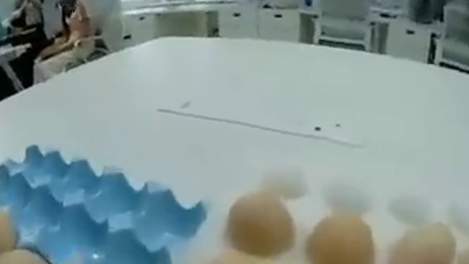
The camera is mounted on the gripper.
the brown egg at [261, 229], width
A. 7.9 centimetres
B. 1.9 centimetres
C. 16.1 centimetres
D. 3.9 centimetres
D. 3.9 centimetres
